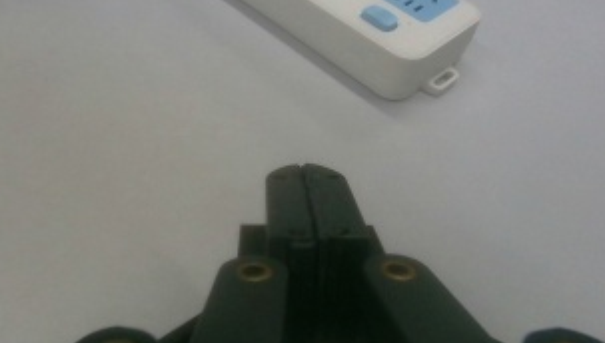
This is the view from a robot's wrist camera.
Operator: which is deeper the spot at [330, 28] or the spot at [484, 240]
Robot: The spot at [330, 28].
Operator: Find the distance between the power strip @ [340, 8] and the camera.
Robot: Around 0.23 meters.
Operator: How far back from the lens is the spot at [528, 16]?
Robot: Around 0.30 meters.
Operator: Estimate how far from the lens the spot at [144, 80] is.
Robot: Around 0.22 meters.
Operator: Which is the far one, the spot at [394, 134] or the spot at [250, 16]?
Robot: The spot at [250, 16].
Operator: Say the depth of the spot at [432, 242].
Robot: Around 0.18 meters.
